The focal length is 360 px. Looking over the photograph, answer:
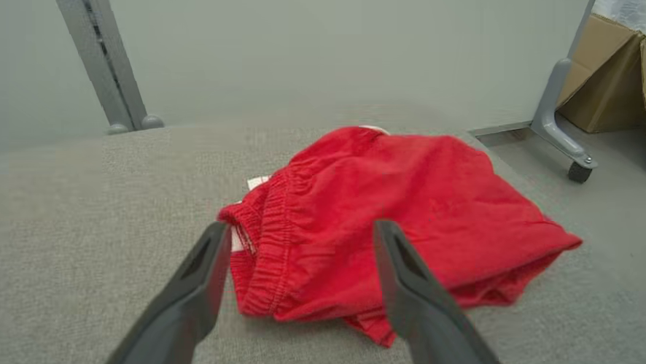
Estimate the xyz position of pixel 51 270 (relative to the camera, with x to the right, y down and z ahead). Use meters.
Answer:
(-0.175, 0.057, 0.210)

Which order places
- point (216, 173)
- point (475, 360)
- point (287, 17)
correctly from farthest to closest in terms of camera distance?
point (287, 17) > point (216, 173) > point (475, 360)

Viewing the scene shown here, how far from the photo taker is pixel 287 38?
2.080 feet

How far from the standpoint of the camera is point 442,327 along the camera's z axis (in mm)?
74

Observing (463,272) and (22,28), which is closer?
(463,272)

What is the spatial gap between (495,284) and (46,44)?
65.6 centimetres

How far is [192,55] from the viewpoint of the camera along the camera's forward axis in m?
0.599

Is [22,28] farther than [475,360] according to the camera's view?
Yes

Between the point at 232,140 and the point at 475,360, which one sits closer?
the point at 475,360

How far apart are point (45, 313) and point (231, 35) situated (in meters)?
0.524

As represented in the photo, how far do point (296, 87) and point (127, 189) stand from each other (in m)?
0.469

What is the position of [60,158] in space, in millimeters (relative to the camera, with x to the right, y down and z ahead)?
(-246, -23, 312)

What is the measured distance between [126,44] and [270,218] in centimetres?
51.6

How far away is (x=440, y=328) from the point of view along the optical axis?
74mm

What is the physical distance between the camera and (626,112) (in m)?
1.185

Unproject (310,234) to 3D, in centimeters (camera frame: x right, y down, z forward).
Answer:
(-0.7, 2.9, 19.5)

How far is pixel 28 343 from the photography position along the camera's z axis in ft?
0.565

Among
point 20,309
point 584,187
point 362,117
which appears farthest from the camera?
point 584,187

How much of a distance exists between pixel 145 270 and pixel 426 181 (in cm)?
18.8

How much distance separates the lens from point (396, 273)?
0.289 feet

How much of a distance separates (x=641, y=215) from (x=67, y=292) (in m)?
1.230

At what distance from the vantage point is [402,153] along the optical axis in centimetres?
24.3

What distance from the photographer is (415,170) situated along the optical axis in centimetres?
22.9
